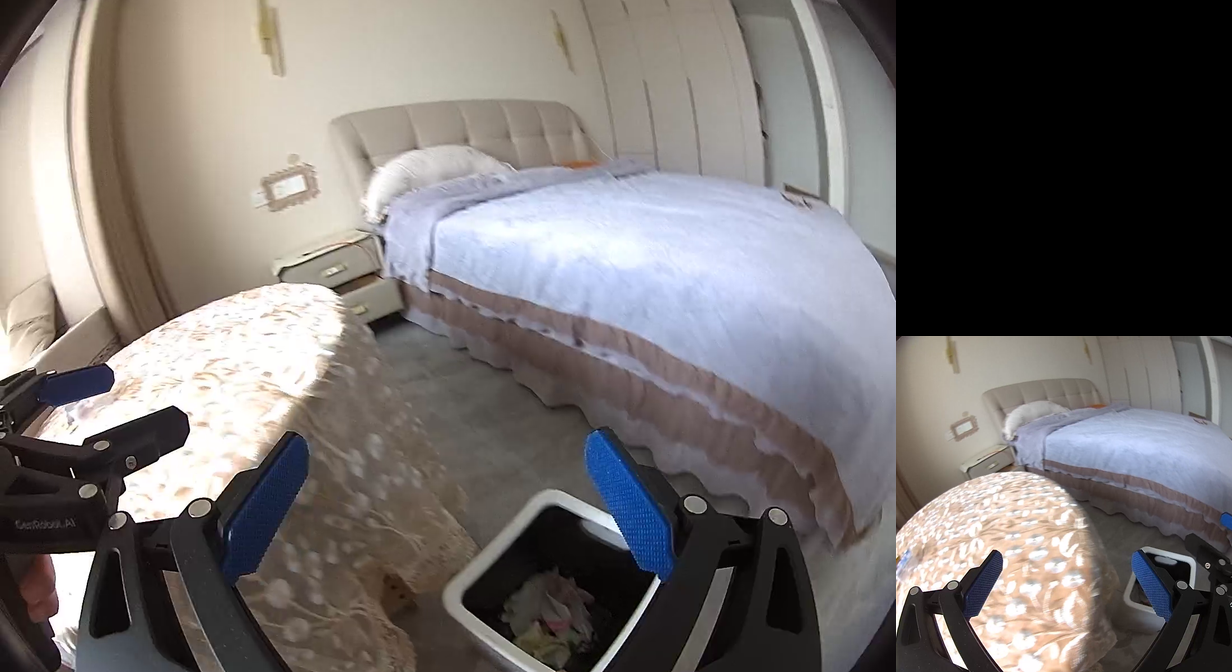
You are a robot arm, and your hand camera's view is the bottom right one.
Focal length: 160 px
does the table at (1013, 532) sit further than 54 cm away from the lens no
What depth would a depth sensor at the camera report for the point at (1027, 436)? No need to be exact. 115 cm
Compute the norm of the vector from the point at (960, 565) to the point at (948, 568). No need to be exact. 3 cm
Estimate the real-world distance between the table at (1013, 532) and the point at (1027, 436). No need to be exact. 108 cm
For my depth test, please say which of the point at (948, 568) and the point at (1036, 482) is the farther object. the point at (1036, 482)
